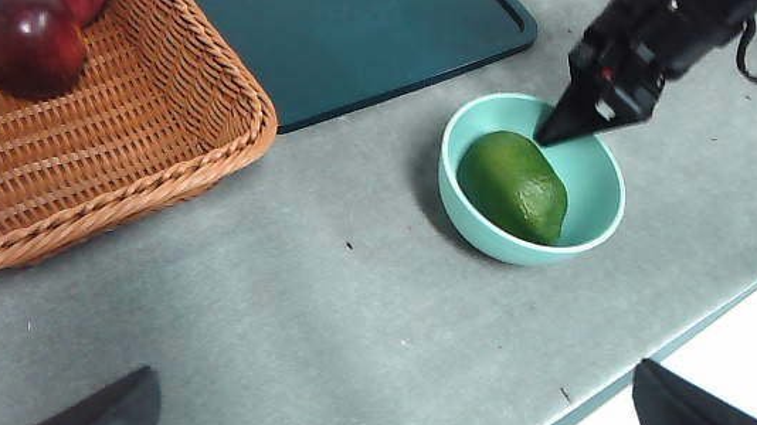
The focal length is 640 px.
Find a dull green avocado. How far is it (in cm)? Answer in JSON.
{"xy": [513, 186], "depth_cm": 40.2}
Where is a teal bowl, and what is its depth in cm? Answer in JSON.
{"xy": [598, 218], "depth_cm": 40.8}
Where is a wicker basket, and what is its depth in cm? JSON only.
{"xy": [148, 126], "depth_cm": 41.3}
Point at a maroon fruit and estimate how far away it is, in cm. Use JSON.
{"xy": [21, 34], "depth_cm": 36.3}
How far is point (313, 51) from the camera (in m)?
0.487
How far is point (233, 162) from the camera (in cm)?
35.0
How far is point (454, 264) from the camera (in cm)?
41.7
